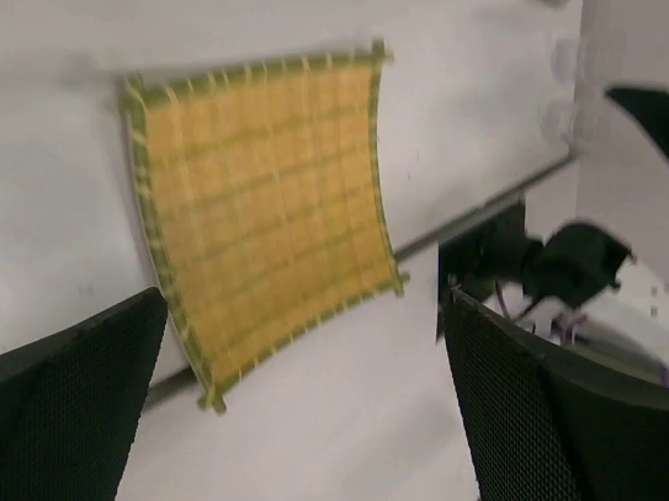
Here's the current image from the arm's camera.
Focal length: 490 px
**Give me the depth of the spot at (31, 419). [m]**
0.08 metres

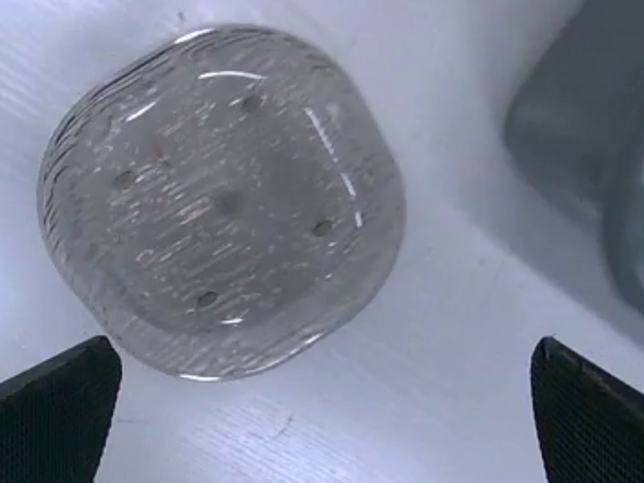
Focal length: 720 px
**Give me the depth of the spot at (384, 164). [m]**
0.33 metres

